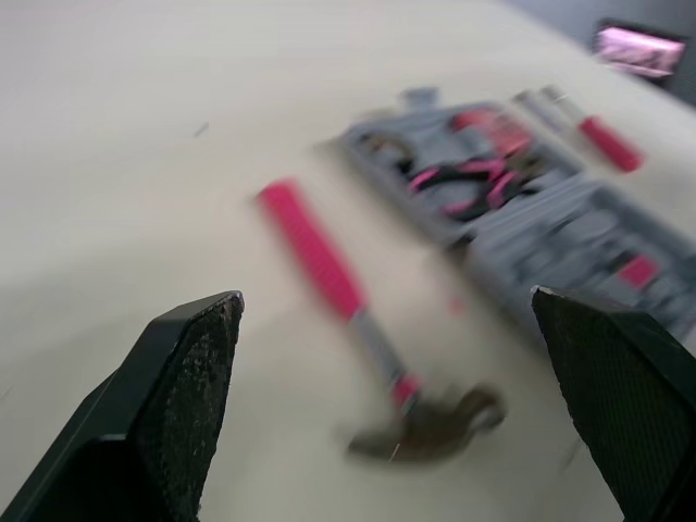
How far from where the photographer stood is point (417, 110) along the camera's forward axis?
1.174ft

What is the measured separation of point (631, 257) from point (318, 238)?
0.224 metres

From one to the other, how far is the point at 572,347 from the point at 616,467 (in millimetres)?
23

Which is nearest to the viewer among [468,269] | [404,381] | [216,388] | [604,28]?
[216,388]

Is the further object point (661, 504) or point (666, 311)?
point (666, 311)

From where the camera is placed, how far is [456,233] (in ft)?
0.862

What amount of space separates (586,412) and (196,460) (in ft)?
0.236

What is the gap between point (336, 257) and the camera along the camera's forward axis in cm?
23.0

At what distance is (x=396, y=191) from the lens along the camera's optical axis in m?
0.282

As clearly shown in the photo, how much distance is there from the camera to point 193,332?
0.072 metres

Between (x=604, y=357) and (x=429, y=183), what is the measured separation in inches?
8.99

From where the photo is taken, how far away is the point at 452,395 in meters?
0.205

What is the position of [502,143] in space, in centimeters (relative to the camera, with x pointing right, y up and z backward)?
(12.8, 10.2, -36.0)

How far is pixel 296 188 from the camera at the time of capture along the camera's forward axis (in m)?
0.281

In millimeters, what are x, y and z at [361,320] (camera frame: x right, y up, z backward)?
(5, -29, -219)

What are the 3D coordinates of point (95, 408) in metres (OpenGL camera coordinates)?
(-0.035, -0.020, -0.058)

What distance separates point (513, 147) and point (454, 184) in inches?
3.78

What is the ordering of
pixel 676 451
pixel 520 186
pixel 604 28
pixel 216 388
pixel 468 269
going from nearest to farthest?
pixel 676 451
pixel 216 388
pixel 468 269
pixel 520 186
pixel 604 28

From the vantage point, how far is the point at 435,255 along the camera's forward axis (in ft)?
0.881

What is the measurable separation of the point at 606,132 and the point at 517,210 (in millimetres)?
240

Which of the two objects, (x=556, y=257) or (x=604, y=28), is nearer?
(x=556, y=257)

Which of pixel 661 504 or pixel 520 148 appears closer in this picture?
pixel 661 504

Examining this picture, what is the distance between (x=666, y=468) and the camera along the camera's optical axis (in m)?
0.061
